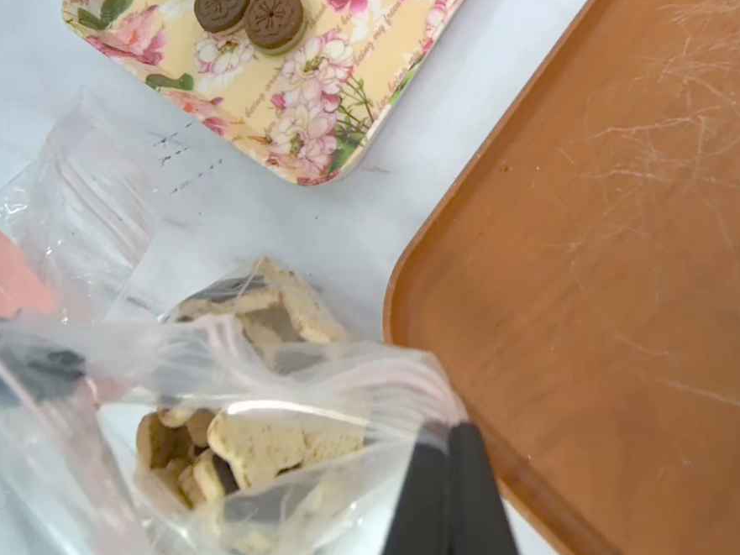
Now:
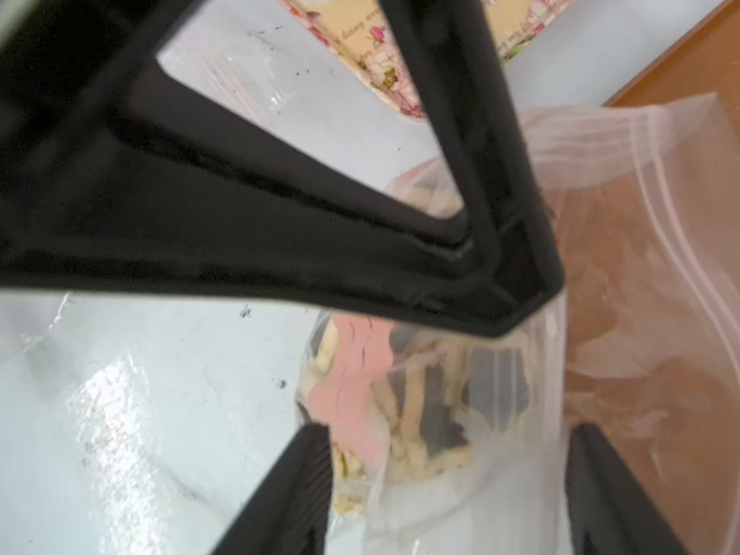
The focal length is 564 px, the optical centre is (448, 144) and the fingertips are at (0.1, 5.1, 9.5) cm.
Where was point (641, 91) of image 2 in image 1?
[555, 76]
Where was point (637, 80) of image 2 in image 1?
[547, 64]
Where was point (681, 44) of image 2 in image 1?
[592, 5]
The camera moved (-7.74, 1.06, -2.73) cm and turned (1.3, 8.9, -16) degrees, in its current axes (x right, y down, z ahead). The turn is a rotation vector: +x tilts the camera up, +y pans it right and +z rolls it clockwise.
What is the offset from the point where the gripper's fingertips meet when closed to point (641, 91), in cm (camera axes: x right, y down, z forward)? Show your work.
Same point in image 1: (555, 76)
Lens distortion: small
Corrected for the turn = (555, 76) rotated by (-1.3, -8.9, 16) degrees = (480, 109)
Disparity in x = 480 - 641 = -161 px
Pixels from centre = 480 - 448 = 32 px
Depth = (focal length · move right - pixels from centre · move ahead) / disparity = (564 · (-7.74) - 32 · (-2.73)) / (-161) = (-4365.36 - (-87.36)) / (-161) = -4278 / (-161) = 26.6 cm
Right of the camera ≈ 9.1 cm
Down from the camera ≈ -2.3 cm
Offset = (right, down, depth) - fingertips = (9.1, -2.3, 26.6) - (0.1, 5.1, 9.5) = (9.0, -7.4, 17.1) cm
Between the fingers? no
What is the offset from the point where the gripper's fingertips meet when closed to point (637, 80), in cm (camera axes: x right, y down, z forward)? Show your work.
Same point in image 1: (547, 64)
Lens distortion: small
Corrected for the turn = (547, 64) rotated by (-1.3, -8.9, 16) degrees = (475, 96)
Disparity in x = 475 - 637 = -162 px
Pixels from centre = 475 - 448 = 27 px
Depth = (focal length · move right - pixels from centre · move ahead) / disparity = (564 · (-7.74) - 27 · (-2.73)) / (-162) = (-4365.36 - (-73.71)) / (-162) = -4291.65 / (-162) = 26.5 cm
Right of the camera ≈ 8.9 cm
Down from the camera ≈ -2.8 cm
Offset = (right, down, depth) - fingertips = (8.9, -2.8, 26.5) - (0.1, 5.1, 9.5) = (8.8, -7.9, 17.0) cm
Between the fingers? no
